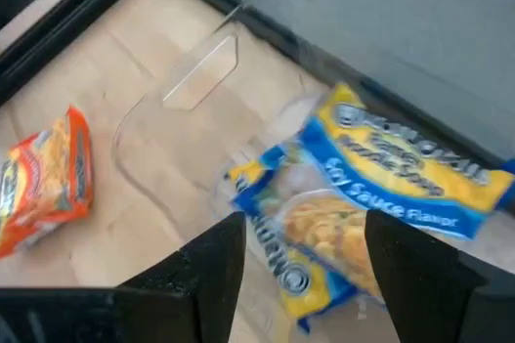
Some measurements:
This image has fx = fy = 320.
(1) Say whether the orange Maruchan noodle packet is left of the gripper.
Solution: Yes.
(2) How much reach is still needed along the approach axis to get level with the orange Maruchan noodle packet? Answer in a sentence.
Solution: I'd say 18.1 centimetres.
